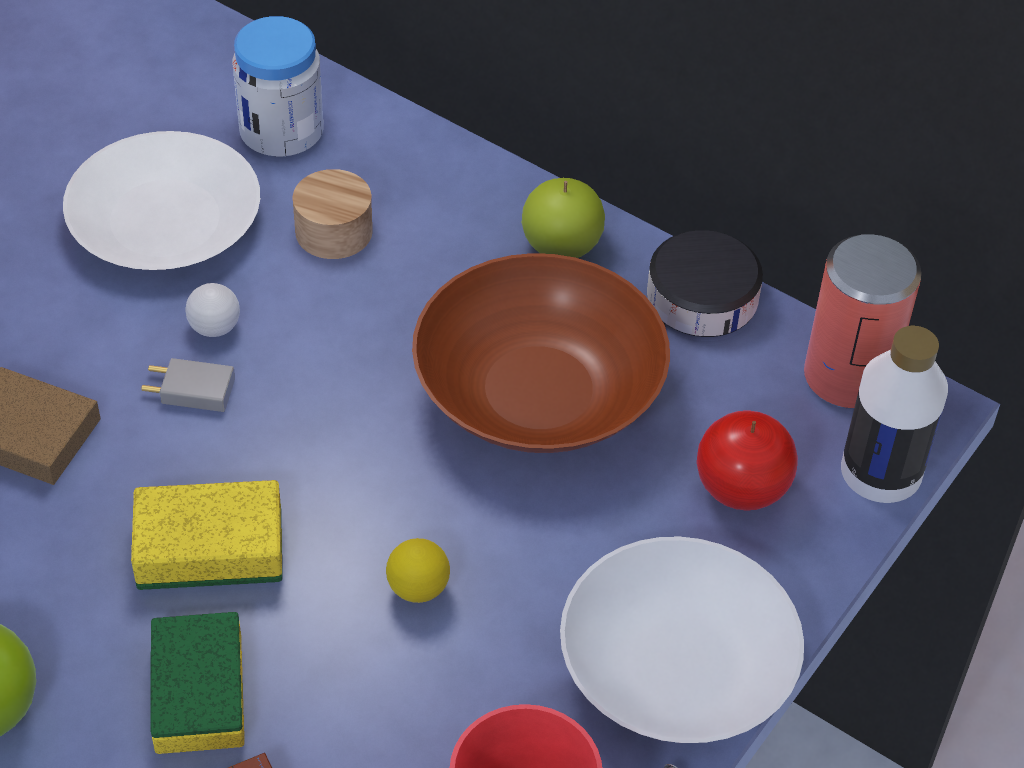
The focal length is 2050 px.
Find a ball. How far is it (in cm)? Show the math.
Pixel: (418, 570)
Opposite edges: (418, 538), (418, 602)
Size in pixels = 602 - 538 = 64 px
Actual size: about 4.2 cm
Distance from the camera = focal length * actual size / size in pixels = 2050 * 4.2 / 64 = 134.5 cm
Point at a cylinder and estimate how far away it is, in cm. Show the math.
Pixel: (332, 214)
Opposite edges: (331, 169), (334, 258)
Size in pixels = sqrt((334 - 331)^2 + (258 - 169)^2) = 89 px
Actual size: about 7.0 cm
Distance from the camera = focal length * actual size / size in pixels = 2050 * 7.0 / 89 = 161.2 cm
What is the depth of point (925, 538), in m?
1.93
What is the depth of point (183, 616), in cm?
133.4
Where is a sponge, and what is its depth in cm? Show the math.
Pixel: (207, 535)
Opposite edges: (132, 538), (281, 531)
Size in pixels = sqrt((281 - 132)^2 + (538 - 531)^2) = 149 px
Actual size: about 9.9 cm
Distance from the camera = focal length * actual size / size in pixels = 2050 * 9.9 / 149 = 136.2 cm
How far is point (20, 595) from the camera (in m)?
1.37
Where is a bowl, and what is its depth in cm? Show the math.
Pixel: (682, 639)
Opposite edges: (561, 640), (803, 640)
Size in pixels = 803 - 561 = 242 px
Actual size: about 15.7 cm
Distance from the camera = focal length * actual size / size in pixels = 2050 * 15.7 / 242 = 133.0 cm
